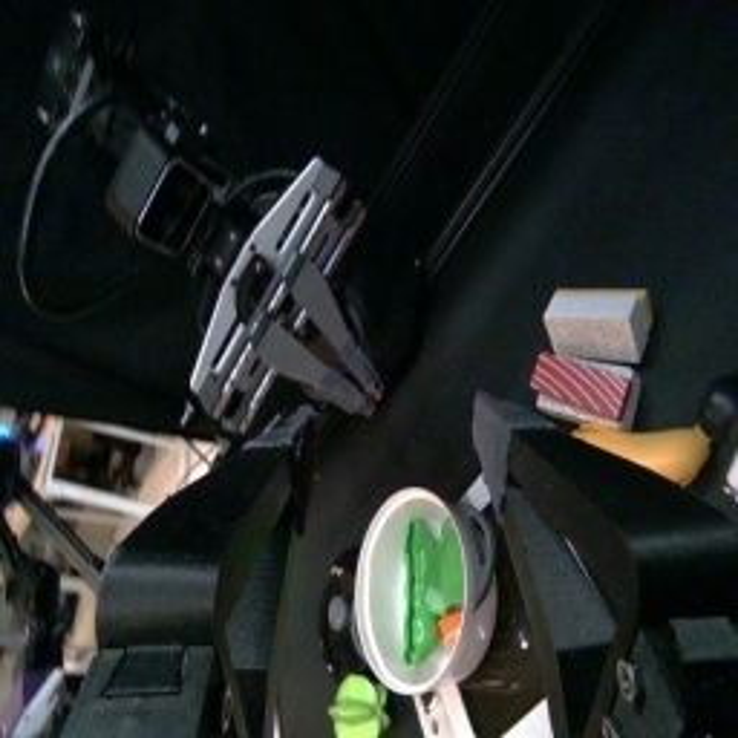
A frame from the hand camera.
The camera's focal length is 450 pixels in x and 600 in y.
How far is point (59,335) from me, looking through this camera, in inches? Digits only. 26.0
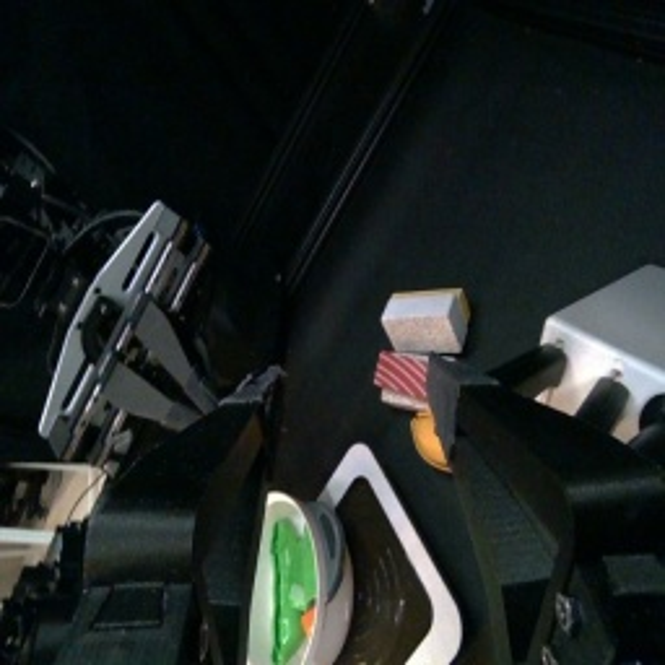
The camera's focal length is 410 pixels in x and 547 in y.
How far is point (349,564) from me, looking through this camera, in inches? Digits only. 13.1
